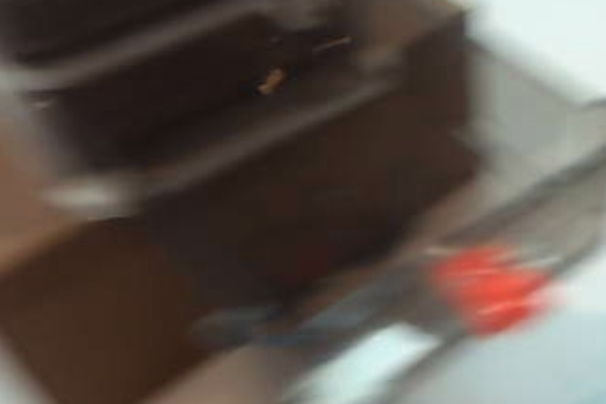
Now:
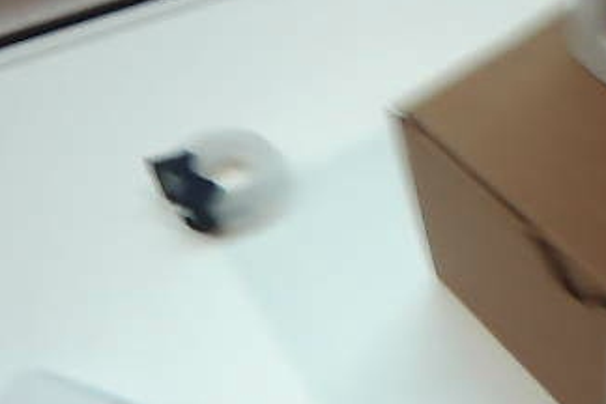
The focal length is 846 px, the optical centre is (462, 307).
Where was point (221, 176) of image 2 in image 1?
out of view
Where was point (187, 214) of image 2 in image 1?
out of view
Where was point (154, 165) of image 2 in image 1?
out of view
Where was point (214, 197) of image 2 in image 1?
out of view
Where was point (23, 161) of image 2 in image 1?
out of view
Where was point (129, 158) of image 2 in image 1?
out of view
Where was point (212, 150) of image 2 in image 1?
out of view
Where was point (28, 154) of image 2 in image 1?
out of view
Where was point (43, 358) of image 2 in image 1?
out of view
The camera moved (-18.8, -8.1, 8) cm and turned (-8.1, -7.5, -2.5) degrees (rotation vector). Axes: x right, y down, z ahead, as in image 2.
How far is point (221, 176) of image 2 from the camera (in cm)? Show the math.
Match in image 1: out of view, so can't triangulate
Depth by eye ≈ 37.8 cm
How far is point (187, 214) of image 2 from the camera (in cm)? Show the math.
Match in image 1: out of view, so can't triangulate
Depth by eye ≈ 36.9 cm
